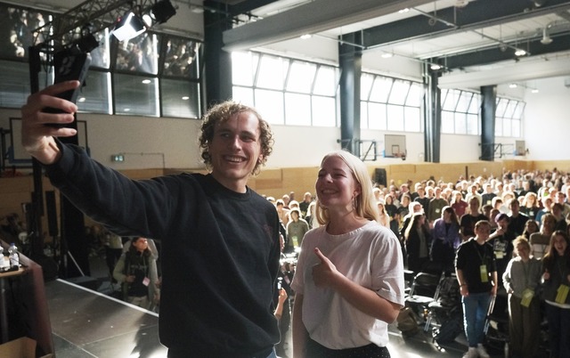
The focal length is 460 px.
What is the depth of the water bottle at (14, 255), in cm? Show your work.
Endpoints: (11, 243), (16, 269)
Real span ≈ 26.7 cm
Apparent span = √((16 - 11)² + (269 - 243)²) = 26 px
Distance = focal length × real span / apparent span = 460 × 26.7 / 26 = 472.4 cm
